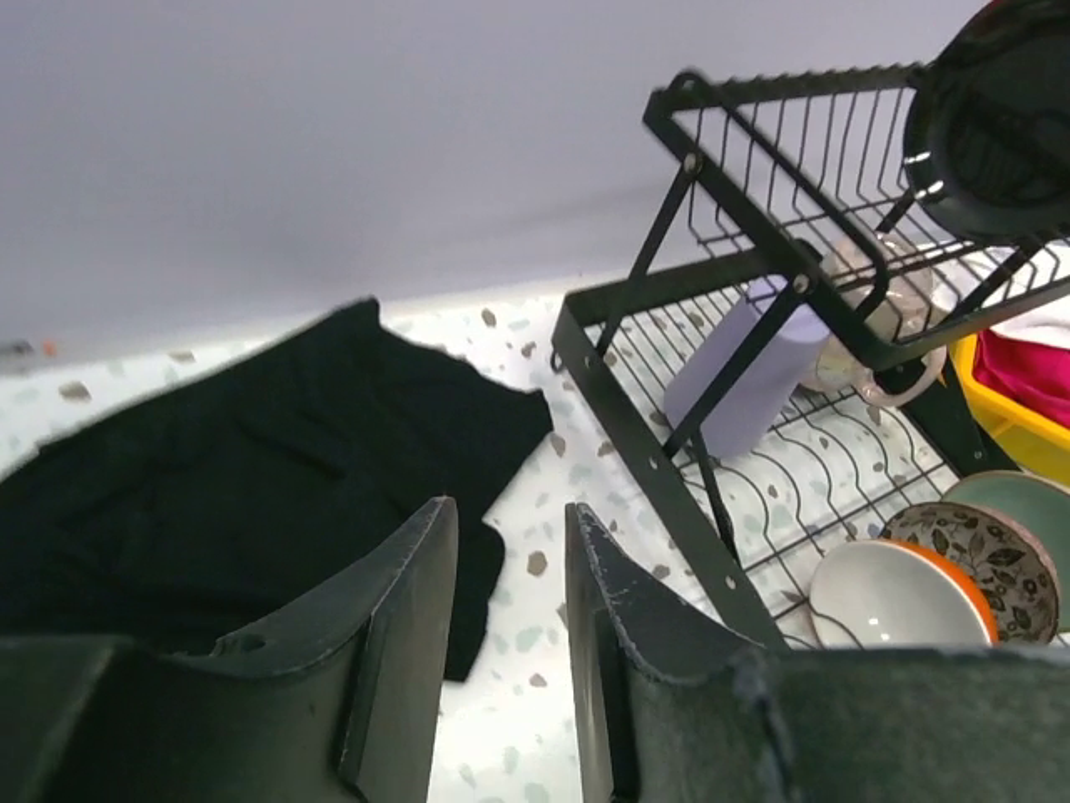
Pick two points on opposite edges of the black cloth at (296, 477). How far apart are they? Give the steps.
True size ≈ 29.3 cm
Endpoints: (40, 452), (494, 498)
Size in the image = √((494 - 40)² + (498 - 452)²) = 456 px
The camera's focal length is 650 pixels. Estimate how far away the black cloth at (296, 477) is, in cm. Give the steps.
Distance from the camera = focal length · true size / size in the image = 650 · 29.3 / 456 = 41.8 cm
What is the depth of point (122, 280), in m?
0.47
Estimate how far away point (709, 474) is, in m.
0.42
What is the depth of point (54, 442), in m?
0.41
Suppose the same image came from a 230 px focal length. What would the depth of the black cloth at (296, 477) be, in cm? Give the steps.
Distance from the camera = focal length · true size / size in the image = 230 · 29.3 / 456 = 14.8 cm
